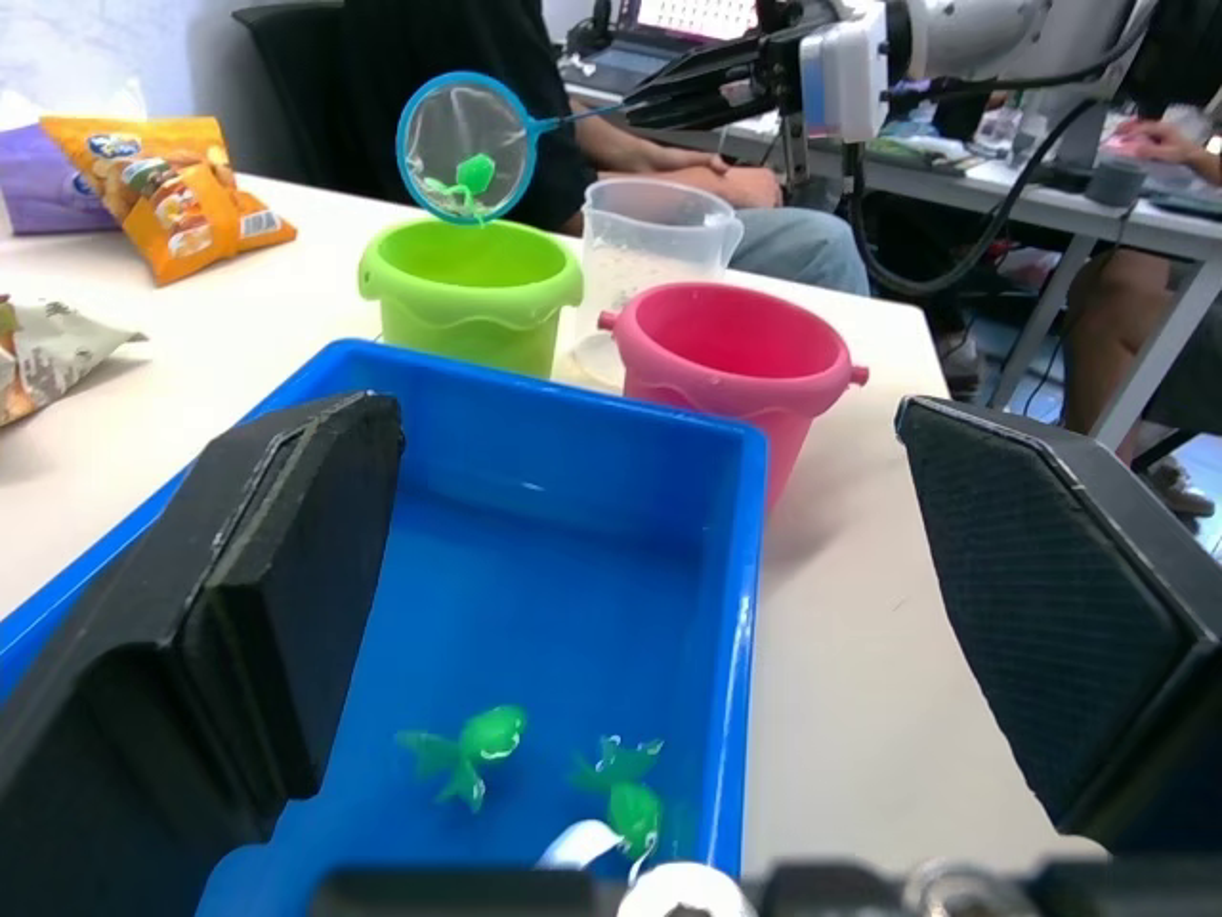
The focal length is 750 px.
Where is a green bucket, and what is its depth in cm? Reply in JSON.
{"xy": [472, 295], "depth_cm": 34.9}
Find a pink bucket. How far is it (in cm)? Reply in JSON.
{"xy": [715, 348], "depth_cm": 40.8}
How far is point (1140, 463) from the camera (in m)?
1.64
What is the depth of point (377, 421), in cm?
8.9
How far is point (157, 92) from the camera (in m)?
0.79
